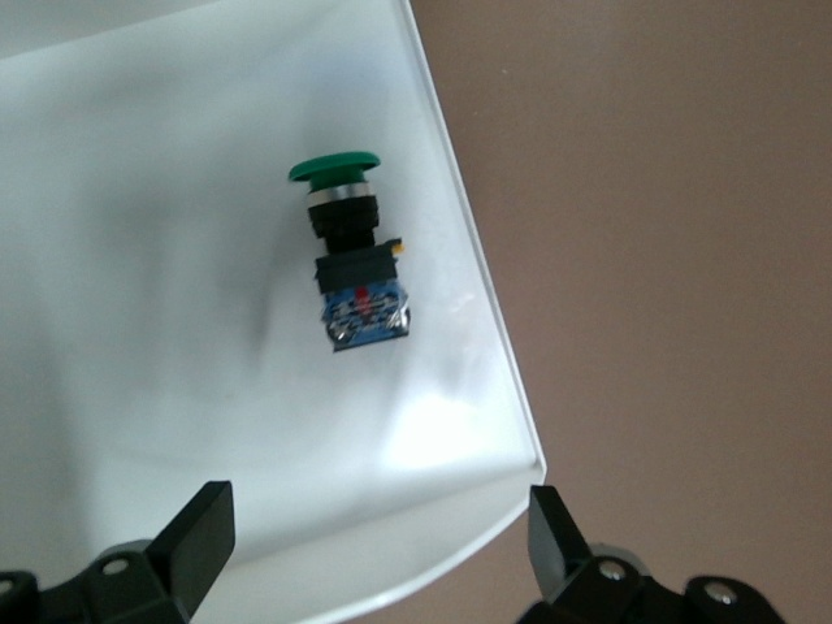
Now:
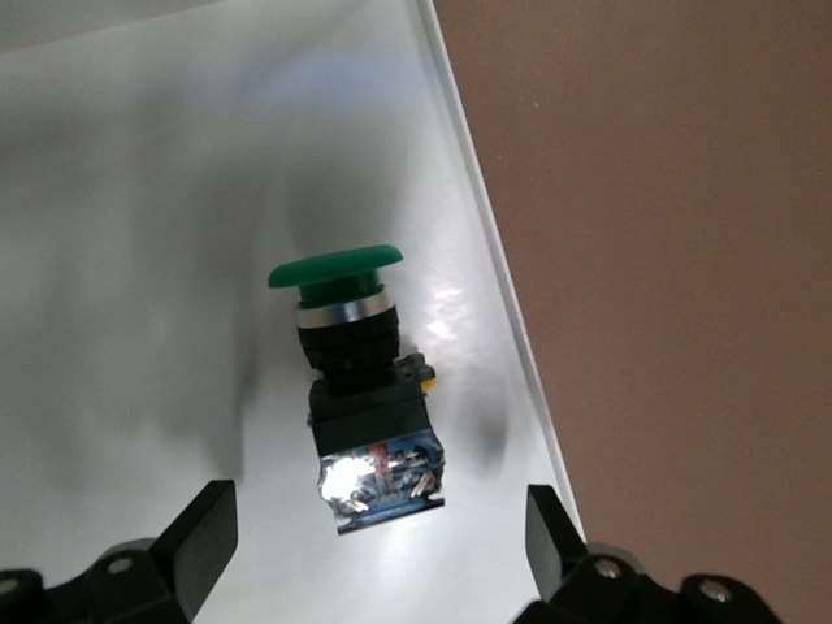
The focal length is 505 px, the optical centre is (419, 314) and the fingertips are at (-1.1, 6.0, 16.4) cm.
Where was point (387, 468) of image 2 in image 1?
[367, 305]
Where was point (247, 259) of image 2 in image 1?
[274, 169]
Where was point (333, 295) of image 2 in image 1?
[331, 181]
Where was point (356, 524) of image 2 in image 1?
[346, 345]
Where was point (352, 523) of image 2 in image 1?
[343, 344]
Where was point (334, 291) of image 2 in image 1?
[332, 179]
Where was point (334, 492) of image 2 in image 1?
[331, 321]
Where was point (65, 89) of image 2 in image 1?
[150, 54]
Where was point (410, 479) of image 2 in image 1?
[384, 315]
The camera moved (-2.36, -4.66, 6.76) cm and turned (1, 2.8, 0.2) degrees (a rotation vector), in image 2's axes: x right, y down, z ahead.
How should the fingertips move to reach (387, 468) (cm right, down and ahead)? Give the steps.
Match in image 1: (367, 305)
Lens distortion: small
Corrected for the turn = (367, 305) rotated by (-1, -2.8, -0.2) degrees = (342, 314)
Parallax in y = 314 - 468 = -154 px
Pixels from centre = 314 - 314 = 0 px
Depth = (focal length * move down - pixels from centre * move ahead) / parallax = (505 * (-4.66) - 0 * 6.76) / (-154) = (-2353.3 - 0) / (-154) = -2353.3 / (-154) = 15.3 cm
Right of the camera = (x - centre x) * depth / focal length = (387 - 419) * 15.3 / 505 = -1.0 cm
Down from the camera = (y - centre y) * depth / focal length = (468 - 314) * 15.3 / 505 = 4.7 cm
Offset = (right, down, depth) - fingertips = (-1.0, 4.7, 15.3) - (-1.1, 6.0, 16.4) = (0.1, -1.3, -1.1) cm
Between the fingers? maybe
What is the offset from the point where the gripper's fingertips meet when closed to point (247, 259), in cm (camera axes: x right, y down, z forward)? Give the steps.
Match in image 1: (274, 169)
Lens distortion: small
Corrected for the turn = (274, 169) rotated by (-1, -2.8, -0.2) degrees = (247, 177)
Parallax in y = 177 - 259 = -82 px
Pixels from centre = 177 - 314 = -137 px
Depth = (focal length * move down - pixels from centre * move ahead) / parallax = (505 * (-4.66) - (-137) * 6.76) / (-82) = (-2353.3 - (-926.12)) / (-82) = -1427.18 / (-82) = 17.4 cm
Right of the camera = (x - centre x) * depth / focal length = (247 - 419) * 17.4 / 505 = -5.9 cm
Down from the camera = (y - centre y) * depth / focal length = (259 - 314) * 17.4 / 505 = -1.9 cm
Offset = (right, down, depth) - fingertips = (-5.9, -1.9, 17.4) - (-1.1, 6.0, 16.4) = (-4.8, -7.9, 1.0) cm
Between the fingers? no
